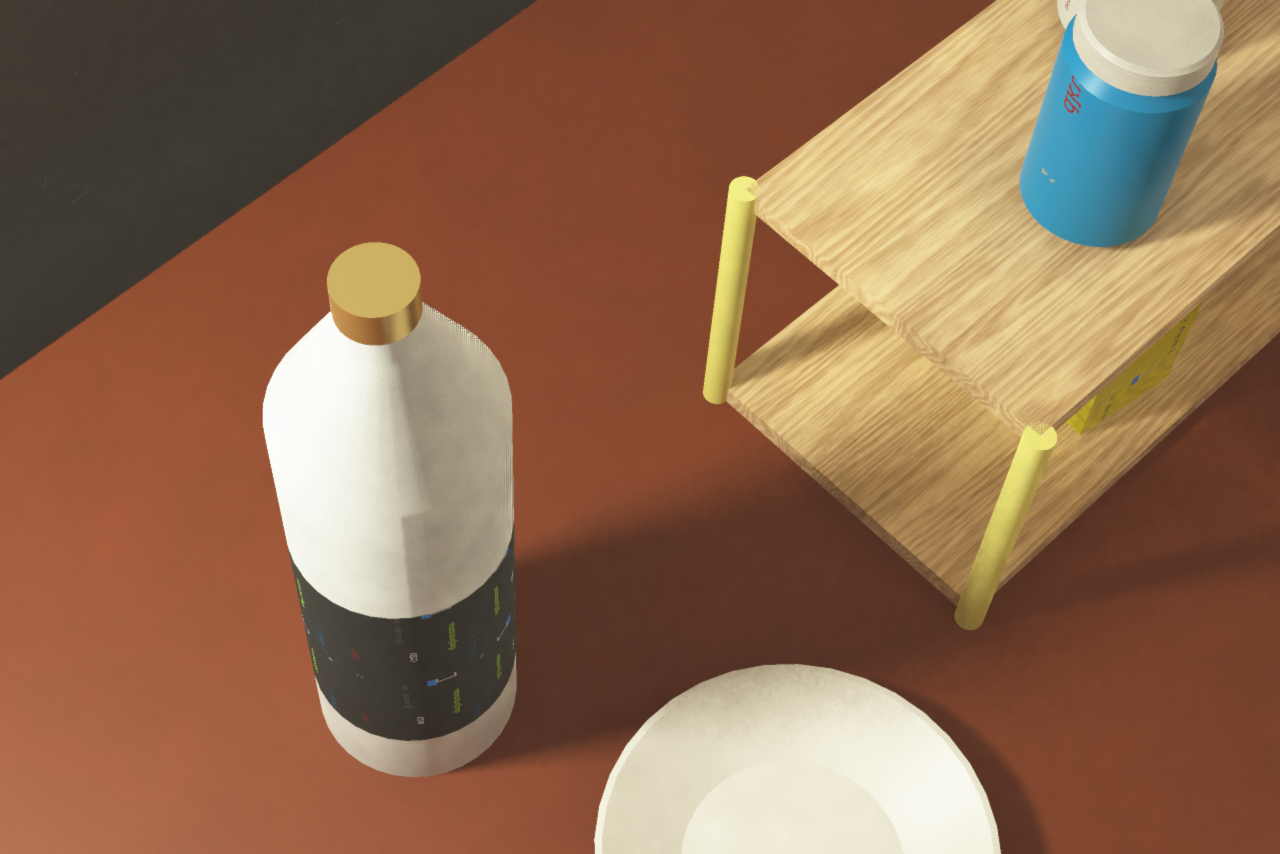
Along the camera's viewing axis, the bottle @ (399, 518) is 0.721 m out.
The distance from the camera to the spot at (1254, 53) comes out to 0.946 m.
Checking the jar @ (1119, 116) against the spot at (782, 341), the farther from the camera turns out to be the spot at (782, 341).
